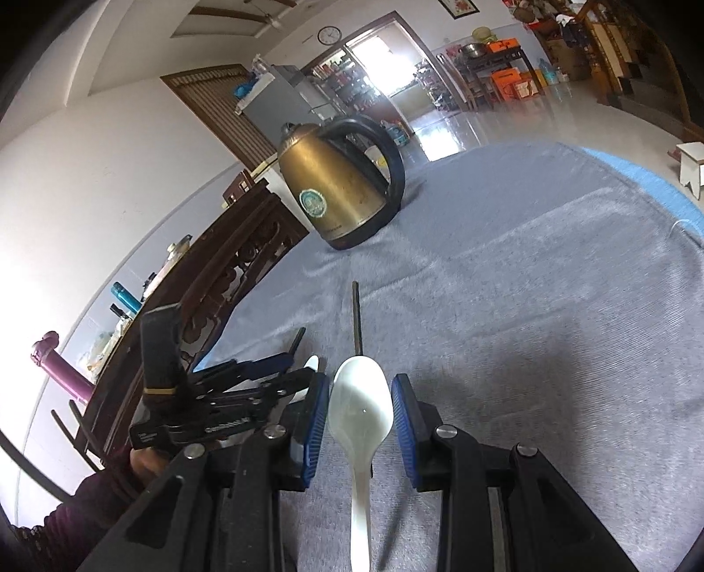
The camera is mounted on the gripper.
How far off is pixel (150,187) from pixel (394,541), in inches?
85.8 in
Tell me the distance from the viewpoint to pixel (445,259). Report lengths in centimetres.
27.8 cm
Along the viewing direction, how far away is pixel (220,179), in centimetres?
190.8 cm
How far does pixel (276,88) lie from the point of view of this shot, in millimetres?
1997 mm
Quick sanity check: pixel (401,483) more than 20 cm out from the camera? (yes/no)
No
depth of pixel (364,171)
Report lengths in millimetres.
381 mm
